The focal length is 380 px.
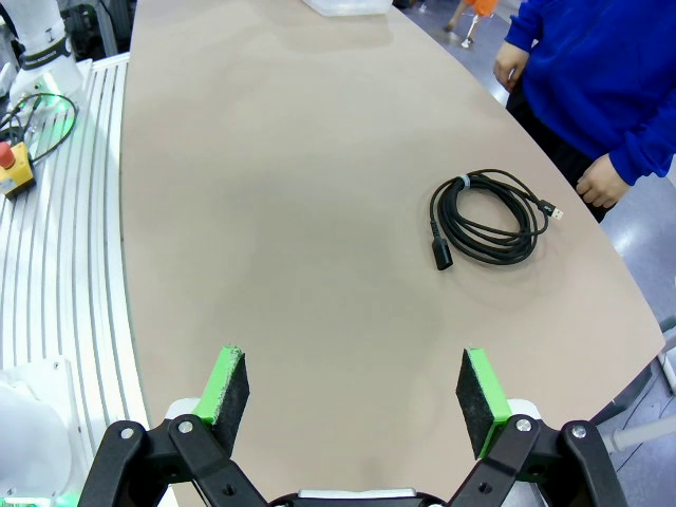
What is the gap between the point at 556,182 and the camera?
19.60 inches

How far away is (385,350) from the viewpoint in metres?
0.339

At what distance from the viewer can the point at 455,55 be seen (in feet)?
8.331

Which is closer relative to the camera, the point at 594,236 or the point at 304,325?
the point at 304,325

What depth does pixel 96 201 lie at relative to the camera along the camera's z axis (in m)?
0.556

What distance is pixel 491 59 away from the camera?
262.5 cm

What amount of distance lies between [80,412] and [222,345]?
26.7 centimetres

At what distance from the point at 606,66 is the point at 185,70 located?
30.15 inches

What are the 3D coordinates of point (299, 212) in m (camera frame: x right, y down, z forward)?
(-0.042, -0.053, 0.406)

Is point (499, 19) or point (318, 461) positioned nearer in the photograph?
point (318, 461)

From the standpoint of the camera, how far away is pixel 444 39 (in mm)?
2671

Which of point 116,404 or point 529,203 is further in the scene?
point 529,203

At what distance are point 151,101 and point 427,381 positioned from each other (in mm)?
520

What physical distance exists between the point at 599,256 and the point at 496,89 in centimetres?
240.5

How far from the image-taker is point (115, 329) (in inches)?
17.88

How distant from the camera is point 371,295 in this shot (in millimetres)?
366

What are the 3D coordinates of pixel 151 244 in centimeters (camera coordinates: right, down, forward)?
(-19.4, -1.8, 36.4)
